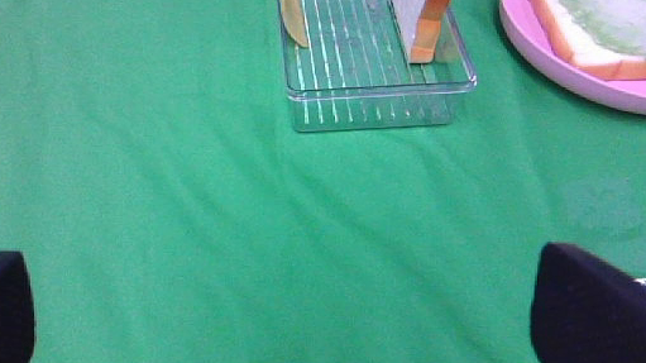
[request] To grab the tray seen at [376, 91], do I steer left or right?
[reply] right
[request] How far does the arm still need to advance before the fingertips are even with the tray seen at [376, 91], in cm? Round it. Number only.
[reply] 31
